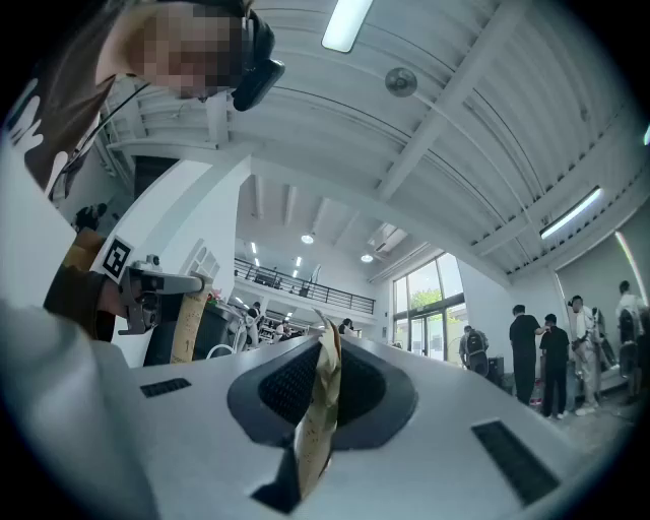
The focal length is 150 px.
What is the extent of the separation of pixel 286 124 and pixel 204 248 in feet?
7.003

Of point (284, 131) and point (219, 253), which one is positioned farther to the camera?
point (219, 253)

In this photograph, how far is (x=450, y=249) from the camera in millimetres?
1844

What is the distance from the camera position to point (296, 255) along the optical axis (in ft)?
24.982

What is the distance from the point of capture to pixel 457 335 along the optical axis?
3.388 meters

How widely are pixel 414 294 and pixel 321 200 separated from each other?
17.978 ft

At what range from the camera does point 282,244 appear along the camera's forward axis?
756.1 cm

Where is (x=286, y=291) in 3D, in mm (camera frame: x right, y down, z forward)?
(-1711, 1471, 6702)

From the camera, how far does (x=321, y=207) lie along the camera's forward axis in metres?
6.265

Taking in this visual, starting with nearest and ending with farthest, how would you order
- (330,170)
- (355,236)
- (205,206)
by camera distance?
(205,206), (330,170), (355,236)

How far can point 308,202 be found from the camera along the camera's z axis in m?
6.440

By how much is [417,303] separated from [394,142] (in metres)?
5.880

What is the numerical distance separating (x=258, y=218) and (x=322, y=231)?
3.440 metres

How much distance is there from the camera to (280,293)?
21.505 ft

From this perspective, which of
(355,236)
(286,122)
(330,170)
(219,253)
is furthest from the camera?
(355,236)

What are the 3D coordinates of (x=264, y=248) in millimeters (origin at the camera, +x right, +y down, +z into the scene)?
(-3130, -566, 7637)

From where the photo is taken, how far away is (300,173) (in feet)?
4.609

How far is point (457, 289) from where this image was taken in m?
3.905

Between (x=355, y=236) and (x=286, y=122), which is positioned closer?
(x=286, y=122)

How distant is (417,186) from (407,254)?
16.108 ft

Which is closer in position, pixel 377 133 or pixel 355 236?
pixel 377 133

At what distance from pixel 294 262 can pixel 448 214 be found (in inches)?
278.86

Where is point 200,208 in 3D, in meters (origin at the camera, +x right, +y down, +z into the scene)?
(-0.949, -0.386, 0.954)
